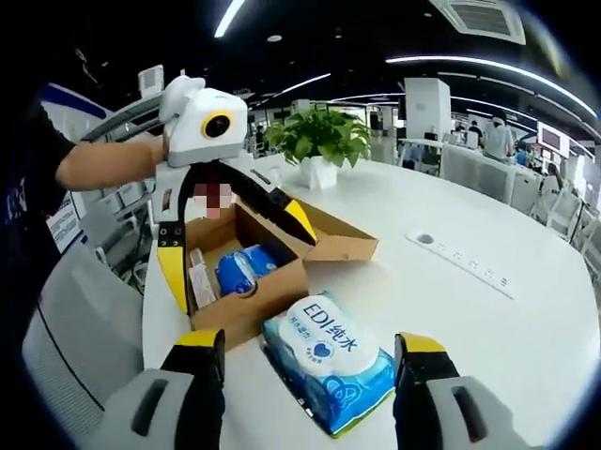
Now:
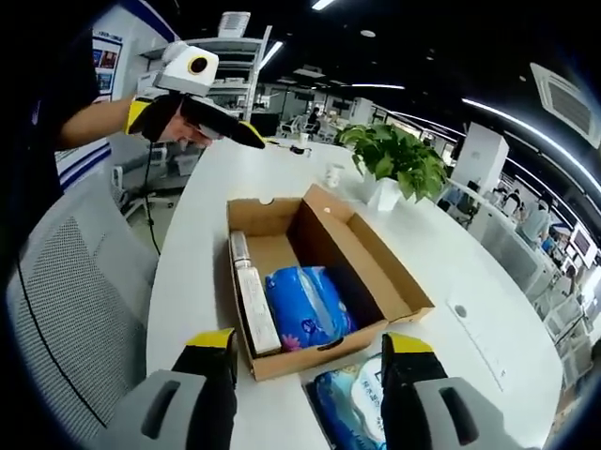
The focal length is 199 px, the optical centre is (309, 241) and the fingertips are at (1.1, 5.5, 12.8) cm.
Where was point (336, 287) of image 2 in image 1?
[269, 255]
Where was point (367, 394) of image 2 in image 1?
[295, 327]
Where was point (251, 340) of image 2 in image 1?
[195, 306]
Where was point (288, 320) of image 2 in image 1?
[228, 290]
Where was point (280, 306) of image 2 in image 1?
[223, 283]
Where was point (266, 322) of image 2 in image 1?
[208, 294]
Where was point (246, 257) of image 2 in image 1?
[201, 263]
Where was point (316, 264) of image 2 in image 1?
[252, 245]
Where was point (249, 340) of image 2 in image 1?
[194, 306]
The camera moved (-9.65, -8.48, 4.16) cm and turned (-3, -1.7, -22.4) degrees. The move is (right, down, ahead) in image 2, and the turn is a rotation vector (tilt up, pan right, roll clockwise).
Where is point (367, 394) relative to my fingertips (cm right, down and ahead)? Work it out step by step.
Same point in image 1: (295, 327)
Lens distortion: too large to triangulate
Estimated depth ≈ 14.7 cm
Right of the camera ≈ 5.8 cm
Down from the camera ≈ 15.2 cm
From the fingertips = (right, down, depth) - fingertips = (5.8, 15.2, 14.7) - (1.1, 5.5, 12.8) = (4.7, 9.7, 1.9) cm
Between the fingers? no
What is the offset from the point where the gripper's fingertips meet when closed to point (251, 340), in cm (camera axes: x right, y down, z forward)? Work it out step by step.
Same point in image 1: (195, 306)
Lens distortion: too large to triangulate
Estimated depth ≈ 18.5 cm
Right of the camera ≈ -6.2 cm
Down from the camera ≈ 10.6 cm
From the fingertips = (right, down, depth) - fingertips = (-6.2, 10.6, 18.5) - (1.1, 5.5, 12.8) = (-7.3, 5.1, 5.7) cm
Between the fingers? no
